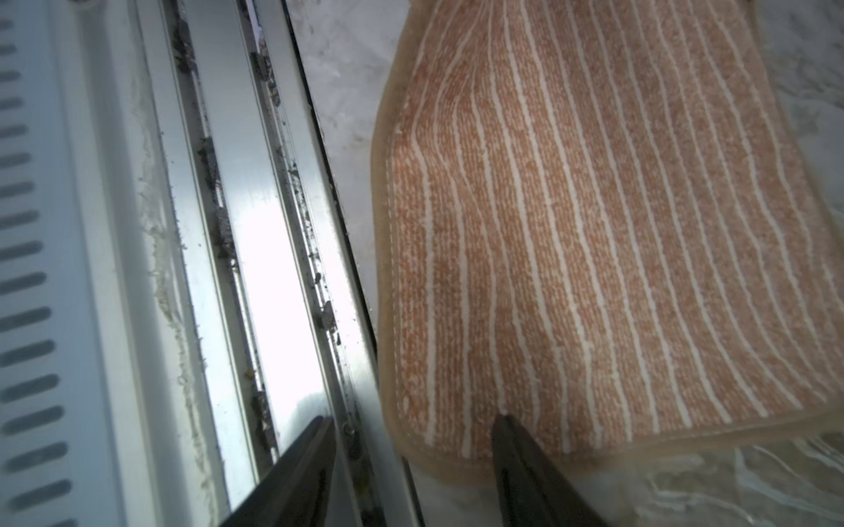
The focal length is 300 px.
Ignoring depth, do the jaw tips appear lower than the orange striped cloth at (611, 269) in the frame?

Yes

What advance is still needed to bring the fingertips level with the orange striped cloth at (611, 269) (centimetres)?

4.7cm

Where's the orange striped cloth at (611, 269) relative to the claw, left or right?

Right

